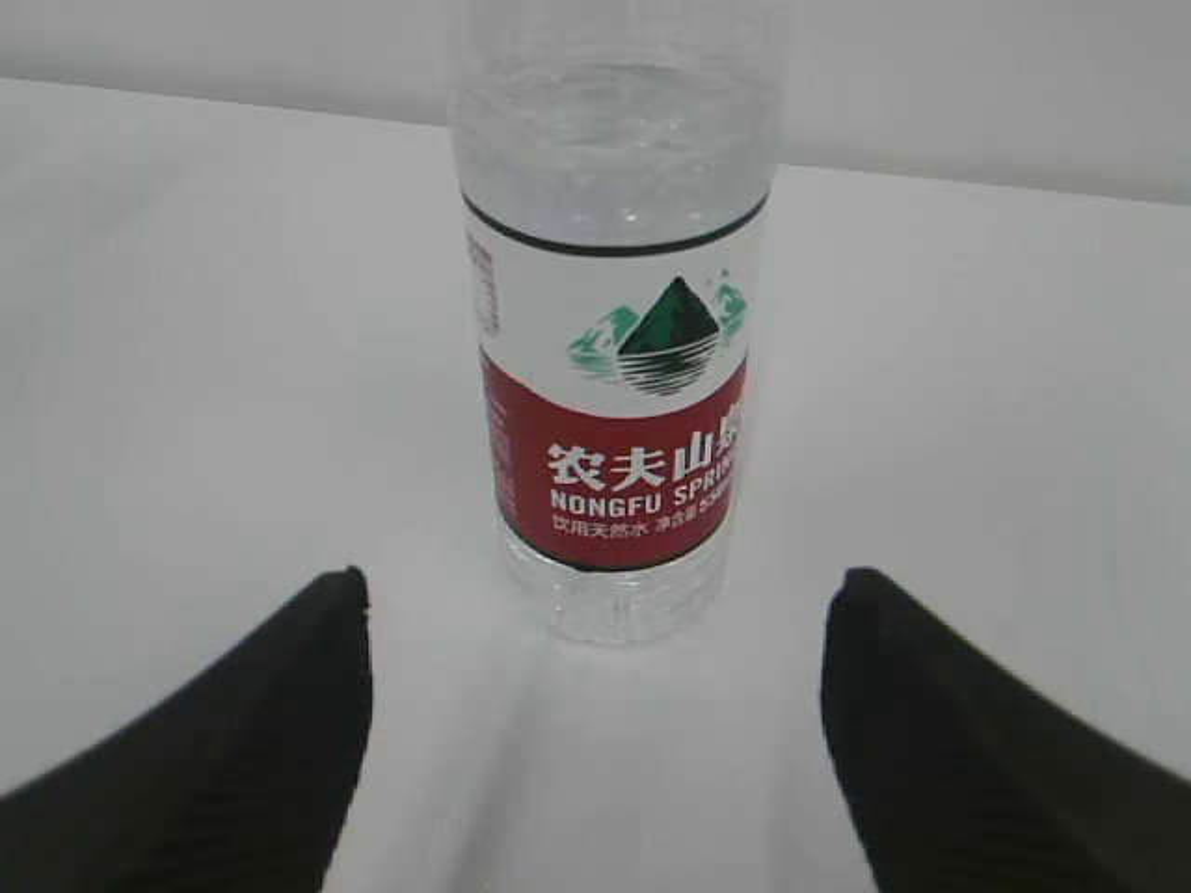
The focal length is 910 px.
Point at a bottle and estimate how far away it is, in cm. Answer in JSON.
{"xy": [615, 121], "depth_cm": 15.4}
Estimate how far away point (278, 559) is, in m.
0.267
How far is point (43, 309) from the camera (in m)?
0.364
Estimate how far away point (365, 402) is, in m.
0.321
